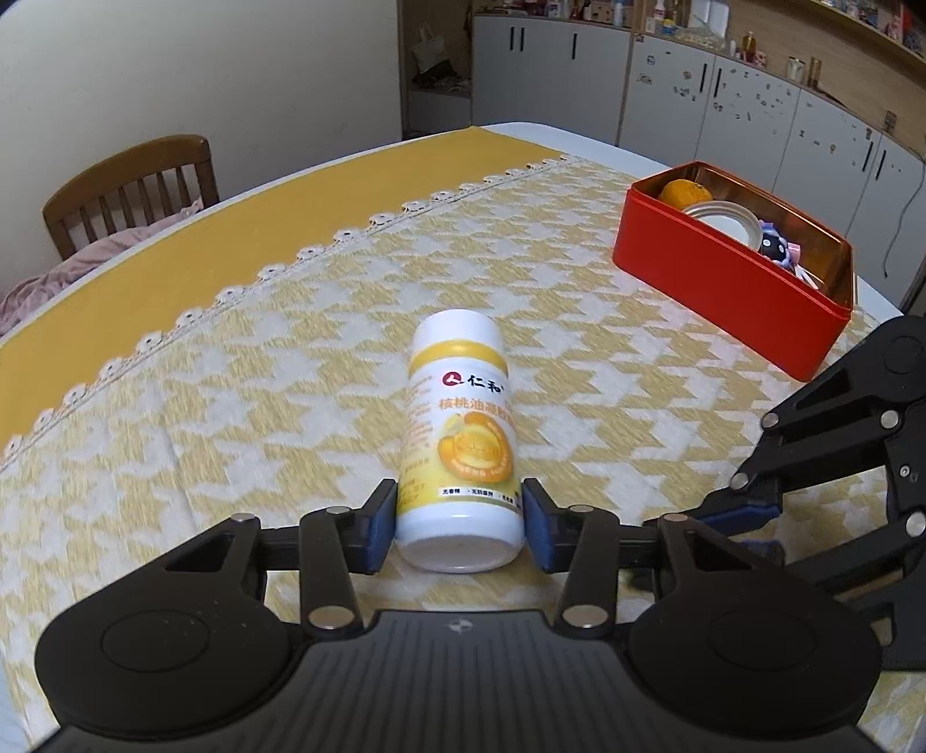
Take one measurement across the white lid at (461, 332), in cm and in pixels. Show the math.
True size ≈ 3.8 cm
Opposite edges: (414, 333), (500, 332)
Size in the image = √((500 - 414)² + (333 - 332)²) = 86 px
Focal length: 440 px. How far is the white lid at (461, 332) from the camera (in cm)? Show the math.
Distance = focal length × true size / size in the image = 440 × 3.8 / 86 = 19.4 cm
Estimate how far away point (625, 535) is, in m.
0.100
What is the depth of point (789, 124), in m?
1.177
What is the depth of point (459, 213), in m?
0.358
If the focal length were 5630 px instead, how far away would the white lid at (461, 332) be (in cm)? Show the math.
Distance = focal length × true size / size in the image = 5630 × 3.8 / 86 = 248.8 cm
